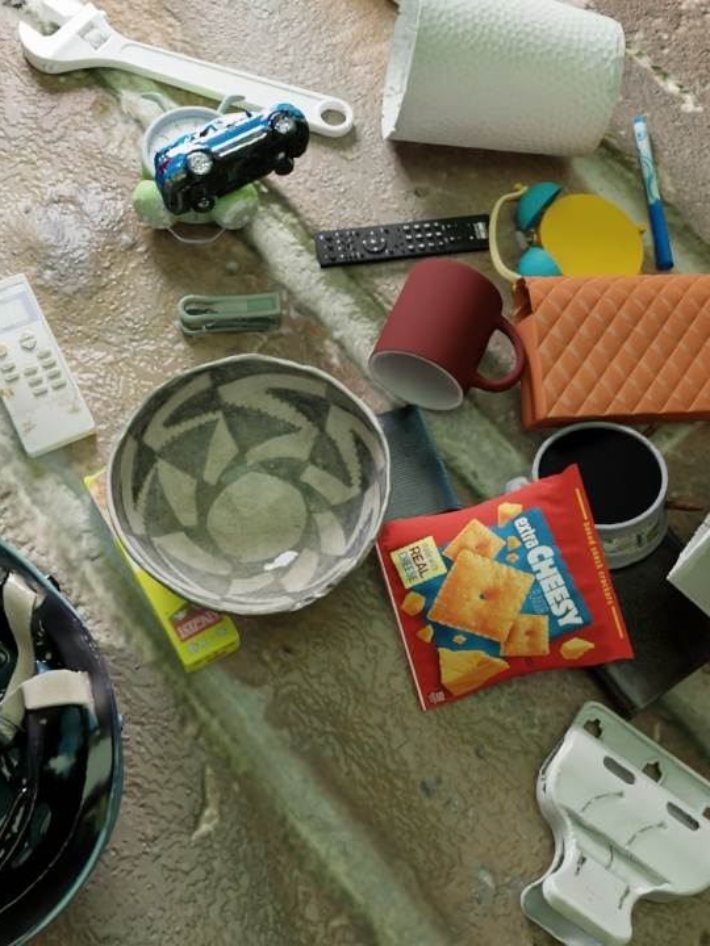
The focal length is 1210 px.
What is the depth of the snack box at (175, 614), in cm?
80.5
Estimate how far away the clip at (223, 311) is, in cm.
88.1
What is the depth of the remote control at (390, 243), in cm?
93.1
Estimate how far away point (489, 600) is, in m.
0.781
